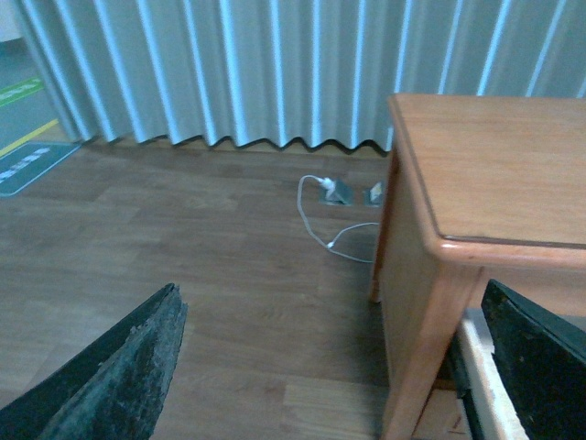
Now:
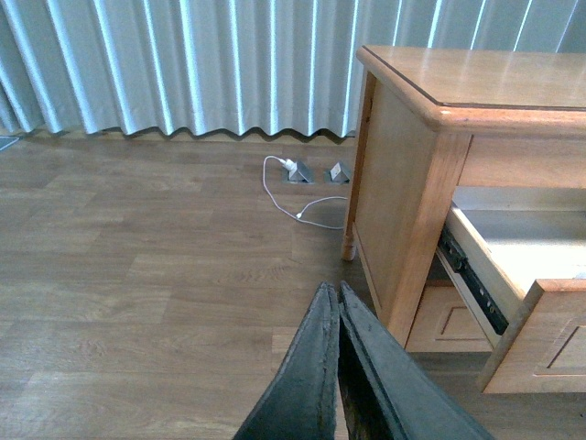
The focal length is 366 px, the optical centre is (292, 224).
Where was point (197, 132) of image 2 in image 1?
[239, 143]
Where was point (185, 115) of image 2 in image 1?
[228, 125]
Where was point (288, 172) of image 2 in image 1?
[326, 192]
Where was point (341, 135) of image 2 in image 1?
[386, 149]
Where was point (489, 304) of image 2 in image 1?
out of view
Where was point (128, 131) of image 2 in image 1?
[175, 140]
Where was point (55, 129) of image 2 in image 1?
[109, 138]
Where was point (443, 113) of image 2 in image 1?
[445, 246]
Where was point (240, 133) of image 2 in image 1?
[281, 145]
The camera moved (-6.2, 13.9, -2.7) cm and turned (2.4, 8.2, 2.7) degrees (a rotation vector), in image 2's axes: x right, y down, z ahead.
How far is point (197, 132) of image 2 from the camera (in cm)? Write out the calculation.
Match in image 1: (239, 143)
Lens distortion: small
With the camera's turn undone = (239, 143) rotated by (-2.4, -8.2, -2.7) degrees = (181, 161)
Shift in y = 161 - 132 = 29 px
Pixels from centre = 161 - 224 = -63 px
Depth = (focal length * move down - pixels from centre * move ahead) / shift = (366 * 13.9 - (-63) * (-2.7)) / 29 = (5087.4 - 170.1) / 29 = 4917.3 / 29 = 169.6 cm
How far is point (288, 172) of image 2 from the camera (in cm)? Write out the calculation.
Match in image 1: (326, 192)
Lens distortion: small
With the camera's turn undone = (326, 192) rotated by (-2.4, -8.2, -2.7) degrees = (272, 207)
Shift in y = 207 - 172 = 35 px
Pixels from centre = 207 - 224 = -17 px
Depth = (focal length * move down - pixels from centre * move ahead) / shift = (366 * 13.9 - (-17) * (-2.7)) / 35 = (5087.4 - 45.9) / 35 = 5041.5 / 35 = 144.0 cm
